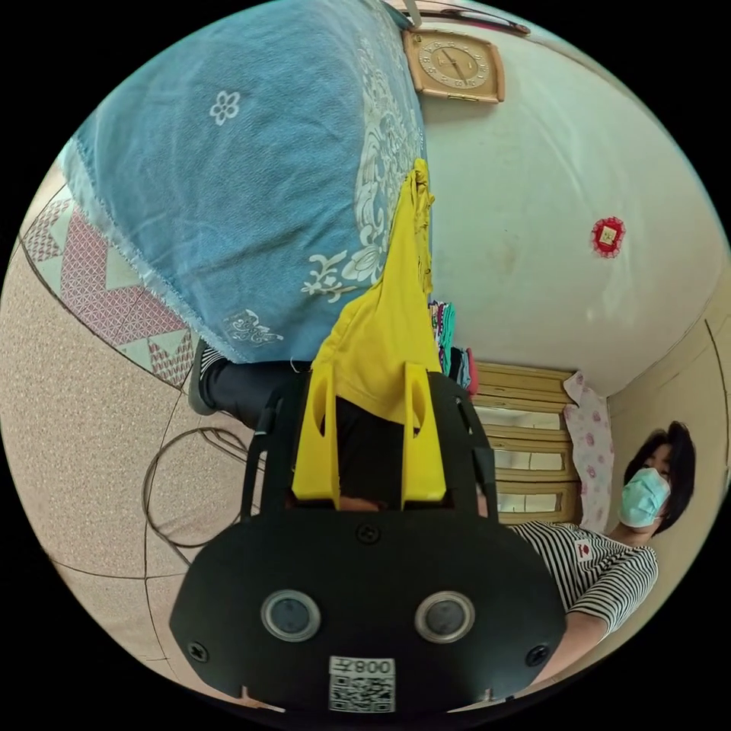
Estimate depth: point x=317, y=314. 33.6 centimetres or so.
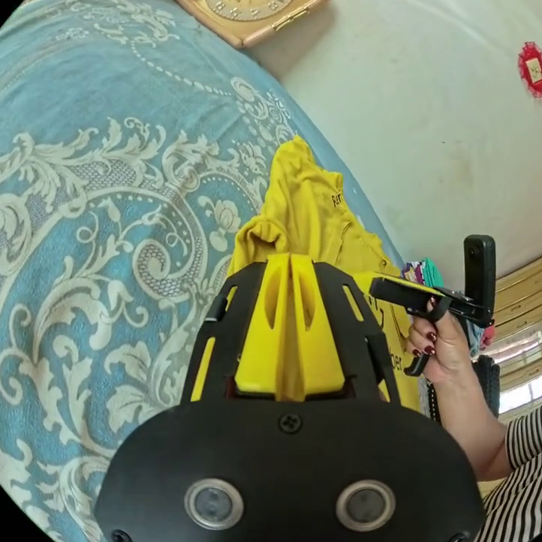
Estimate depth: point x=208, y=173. 29.5 centimetres or so.
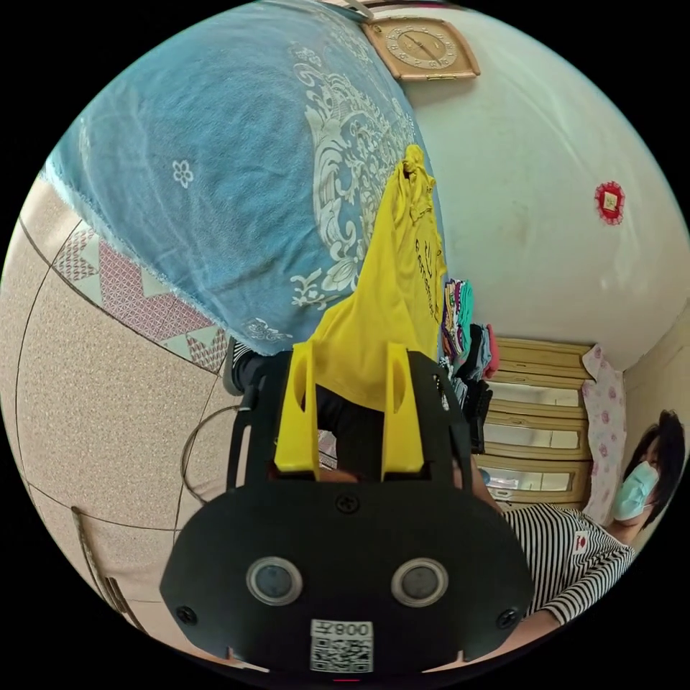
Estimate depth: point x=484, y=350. 198.2 centimetres or so.
